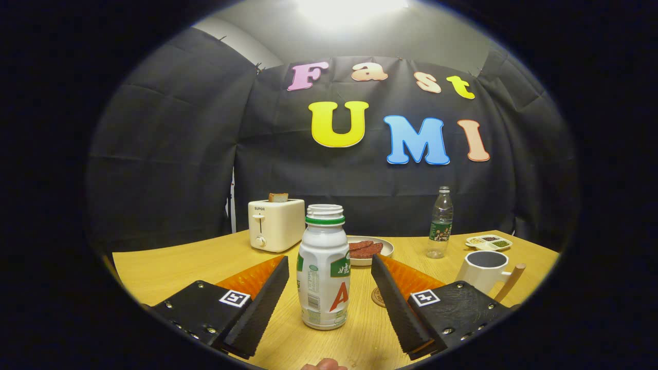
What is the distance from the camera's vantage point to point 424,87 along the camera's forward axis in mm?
746

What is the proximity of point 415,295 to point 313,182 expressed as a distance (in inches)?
30.20

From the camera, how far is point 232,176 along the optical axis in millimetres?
877

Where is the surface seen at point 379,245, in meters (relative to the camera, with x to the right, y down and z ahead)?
(0.134, 0.184, 0.465)

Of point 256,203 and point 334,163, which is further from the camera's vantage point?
point 334,163

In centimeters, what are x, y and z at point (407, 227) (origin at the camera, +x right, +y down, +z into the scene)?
(35.1, 19.9, 74.2)

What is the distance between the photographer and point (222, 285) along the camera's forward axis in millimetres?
75

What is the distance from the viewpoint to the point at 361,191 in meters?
0.78

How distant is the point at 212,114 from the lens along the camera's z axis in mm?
640

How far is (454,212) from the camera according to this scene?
0.70m

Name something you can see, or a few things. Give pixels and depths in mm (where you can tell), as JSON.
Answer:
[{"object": "clear water bottle", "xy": [440, 222]}, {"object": "toaster", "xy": [276, 224], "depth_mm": 421}, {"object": "white cup", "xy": [483, 270]}, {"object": "wooden worktop", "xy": [175, 267]}, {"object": "coaster", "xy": [378, 298]}, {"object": "white juice bottle", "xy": [323, 267], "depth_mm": 127}]

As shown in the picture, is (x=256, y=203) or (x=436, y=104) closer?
(x=256, y=203)

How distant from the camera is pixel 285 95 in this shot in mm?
853

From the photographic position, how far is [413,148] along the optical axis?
2.469ft

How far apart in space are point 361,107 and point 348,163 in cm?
37.0

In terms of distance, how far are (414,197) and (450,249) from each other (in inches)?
14.28

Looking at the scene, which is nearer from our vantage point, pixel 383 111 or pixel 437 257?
pixel 437 257

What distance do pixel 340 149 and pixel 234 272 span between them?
0.73 metres
